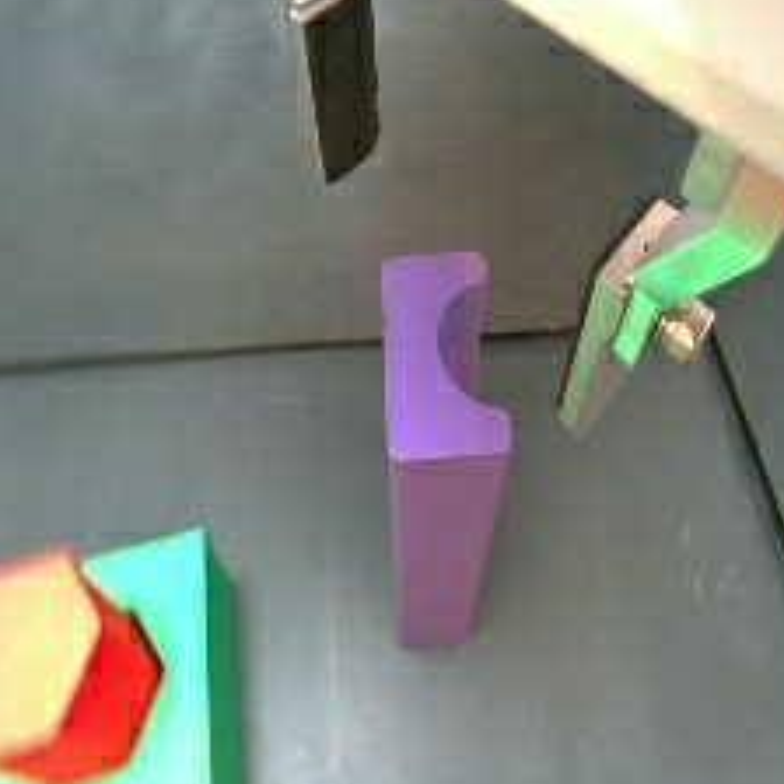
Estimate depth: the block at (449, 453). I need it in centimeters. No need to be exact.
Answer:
15 cm
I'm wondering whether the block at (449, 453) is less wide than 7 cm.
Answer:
yep
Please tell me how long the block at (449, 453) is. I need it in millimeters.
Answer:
150 mm
